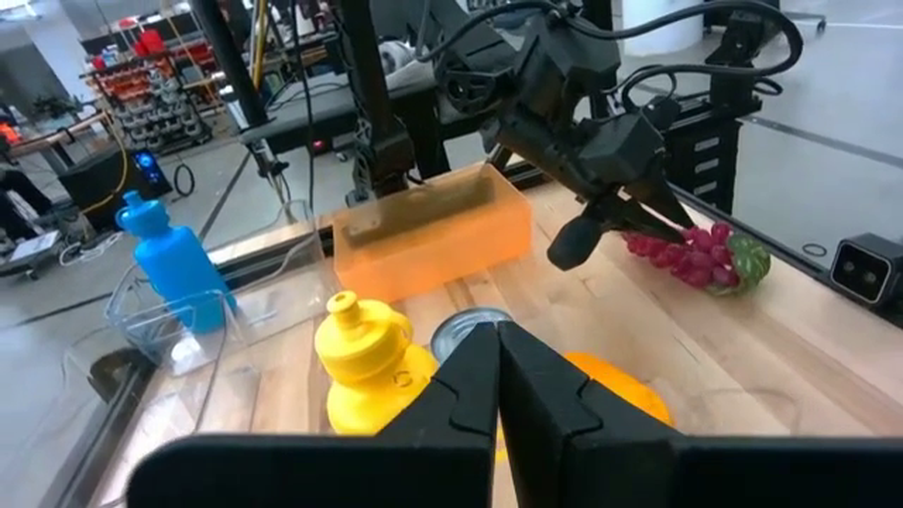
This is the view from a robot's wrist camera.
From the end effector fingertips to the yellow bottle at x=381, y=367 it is 15cm.
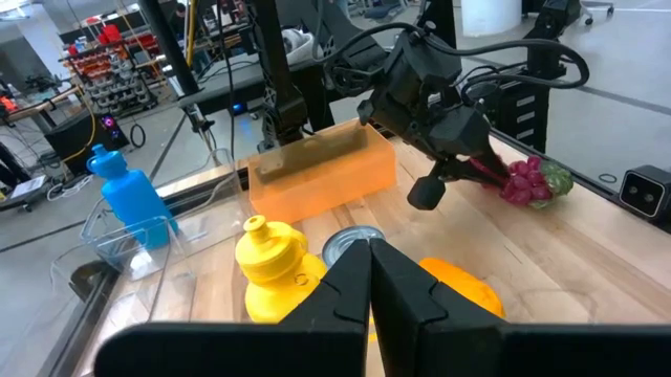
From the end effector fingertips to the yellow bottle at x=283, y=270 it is 15cm.
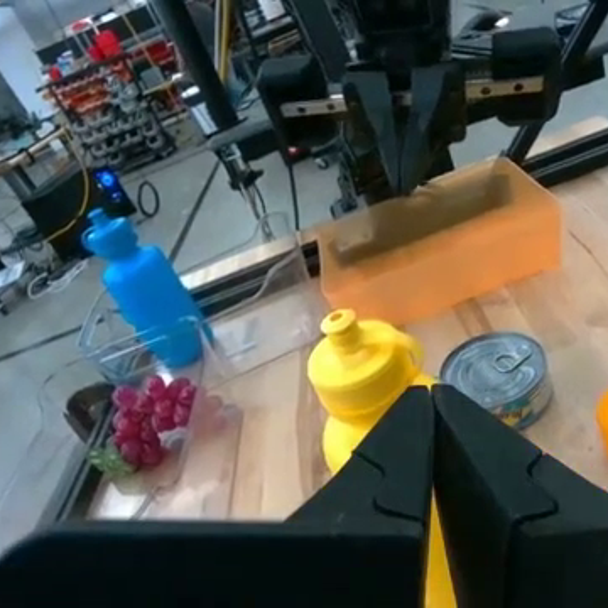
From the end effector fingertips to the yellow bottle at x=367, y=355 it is 14cm.
